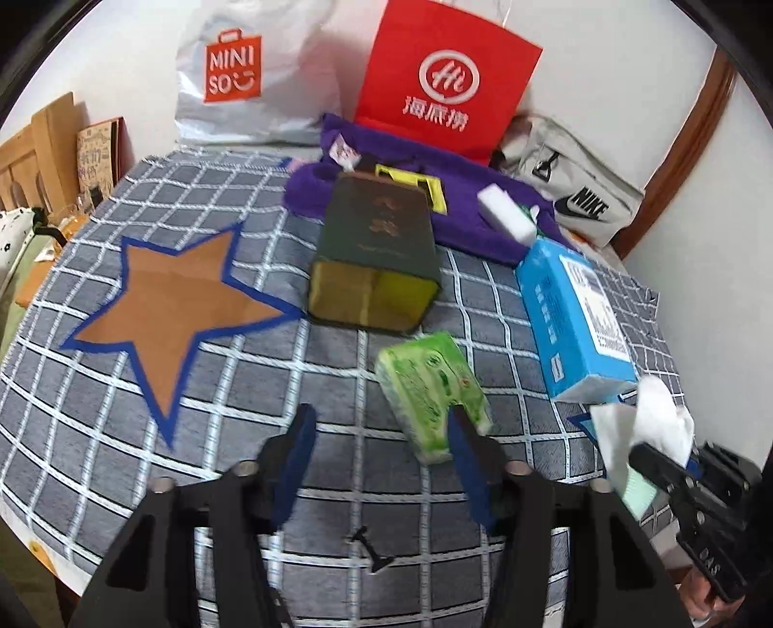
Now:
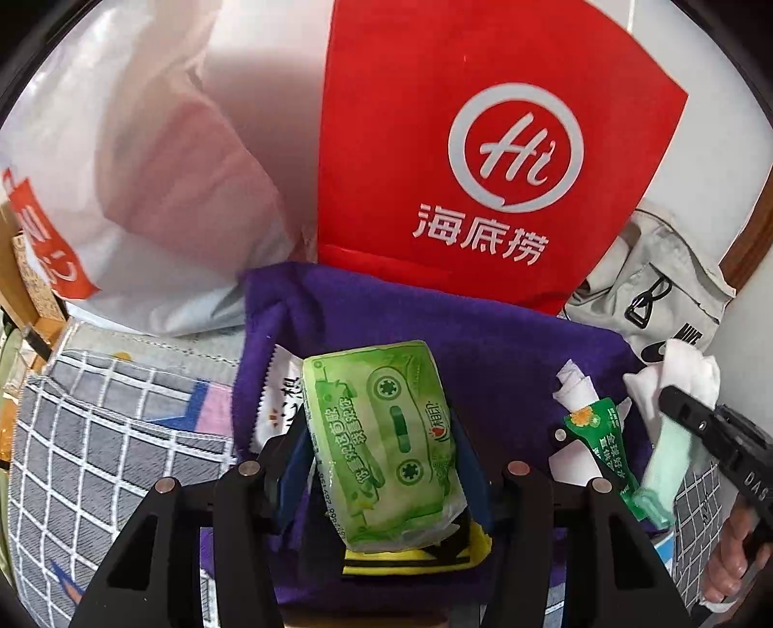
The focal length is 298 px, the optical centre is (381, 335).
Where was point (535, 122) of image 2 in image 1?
[455, 64]
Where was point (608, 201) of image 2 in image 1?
[498, 99]
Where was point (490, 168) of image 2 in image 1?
[436, 83]
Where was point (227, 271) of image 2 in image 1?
[317, 110]
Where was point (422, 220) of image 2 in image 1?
[407, 103]
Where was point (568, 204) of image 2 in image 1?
[475, 101]
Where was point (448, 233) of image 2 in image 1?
[418, 110]
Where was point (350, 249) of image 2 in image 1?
[372, 118]
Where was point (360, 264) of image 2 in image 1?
[375, 125]
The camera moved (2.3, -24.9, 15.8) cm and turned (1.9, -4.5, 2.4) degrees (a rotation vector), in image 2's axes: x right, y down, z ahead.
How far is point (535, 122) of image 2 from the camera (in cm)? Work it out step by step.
In image 1: (455, 64)
Lens distortion: too large to triangulate
Depth ≈ 11.5 cm
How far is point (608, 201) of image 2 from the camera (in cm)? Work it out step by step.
In image 1: (498, 99)
Lens distortion: too large to triangulate
Depth ≈ 14.5 cm
